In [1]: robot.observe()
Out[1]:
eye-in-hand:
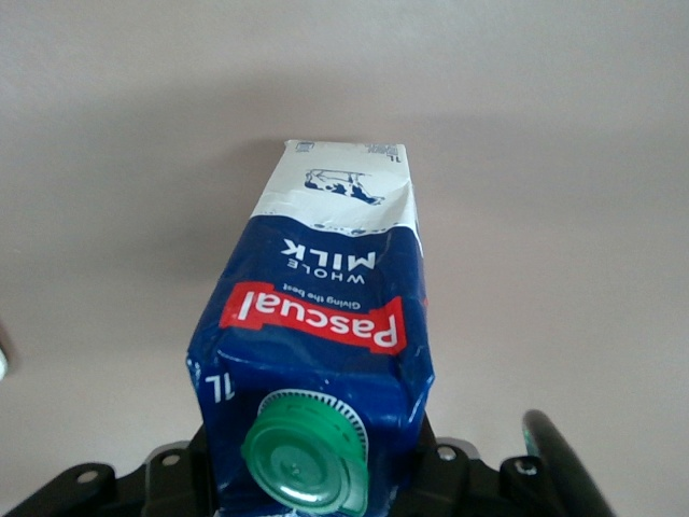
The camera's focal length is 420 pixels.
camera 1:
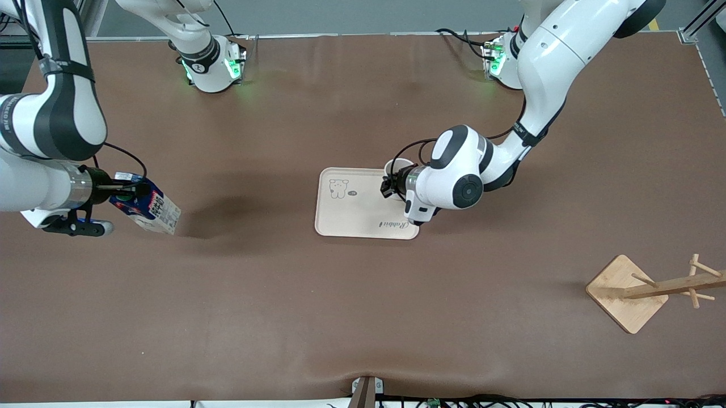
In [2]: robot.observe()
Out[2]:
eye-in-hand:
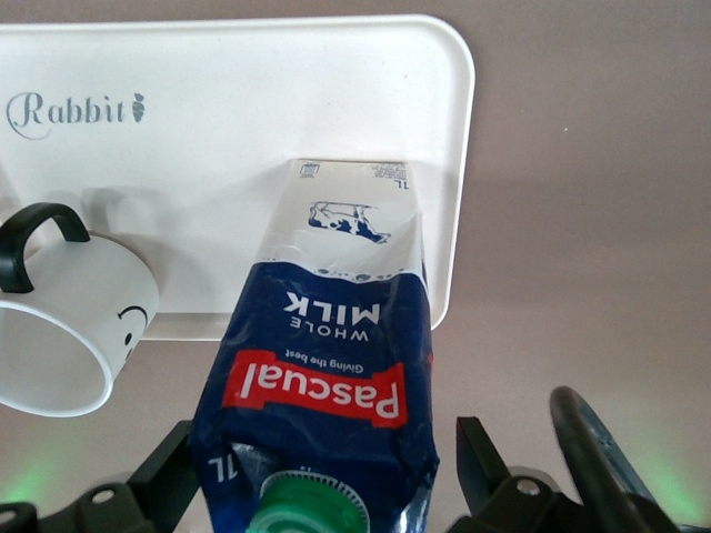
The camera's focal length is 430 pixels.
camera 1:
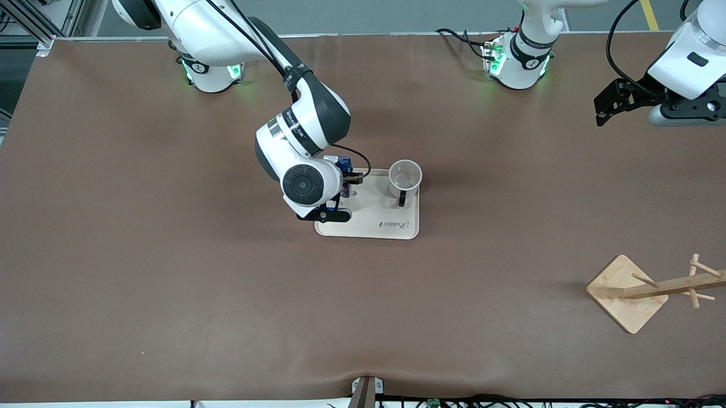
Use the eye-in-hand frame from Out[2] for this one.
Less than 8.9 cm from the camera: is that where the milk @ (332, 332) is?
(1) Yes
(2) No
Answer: (2)
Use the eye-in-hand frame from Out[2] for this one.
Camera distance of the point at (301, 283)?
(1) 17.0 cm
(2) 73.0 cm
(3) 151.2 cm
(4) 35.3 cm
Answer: (1)
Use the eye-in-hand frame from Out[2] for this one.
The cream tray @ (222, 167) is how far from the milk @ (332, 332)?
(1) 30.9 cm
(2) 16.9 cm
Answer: (2)
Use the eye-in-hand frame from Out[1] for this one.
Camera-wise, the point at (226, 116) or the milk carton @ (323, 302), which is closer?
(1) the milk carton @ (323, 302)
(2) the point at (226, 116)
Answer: (1)
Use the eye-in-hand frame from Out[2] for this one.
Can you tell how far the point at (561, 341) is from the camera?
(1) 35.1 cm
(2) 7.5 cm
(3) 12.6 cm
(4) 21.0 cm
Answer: (1)
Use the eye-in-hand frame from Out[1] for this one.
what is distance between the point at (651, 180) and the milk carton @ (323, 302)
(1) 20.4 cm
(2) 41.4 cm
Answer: (2)
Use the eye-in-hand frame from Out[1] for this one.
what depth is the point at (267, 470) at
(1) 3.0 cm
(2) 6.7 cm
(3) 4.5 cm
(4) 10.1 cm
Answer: (4)
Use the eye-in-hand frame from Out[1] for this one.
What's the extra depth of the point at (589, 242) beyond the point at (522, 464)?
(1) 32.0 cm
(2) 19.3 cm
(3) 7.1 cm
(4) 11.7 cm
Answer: (1)
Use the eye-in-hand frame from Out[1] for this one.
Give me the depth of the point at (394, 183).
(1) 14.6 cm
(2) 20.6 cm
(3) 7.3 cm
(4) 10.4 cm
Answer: (2)
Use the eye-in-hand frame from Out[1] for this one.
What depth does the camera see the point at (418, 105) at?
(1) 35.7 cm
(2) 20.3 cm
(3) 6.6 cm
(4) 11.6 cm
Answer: (1)
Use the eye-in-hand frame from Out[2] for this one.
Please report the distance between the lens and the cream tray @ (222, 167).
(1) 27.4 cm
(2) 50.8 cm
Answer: (1)
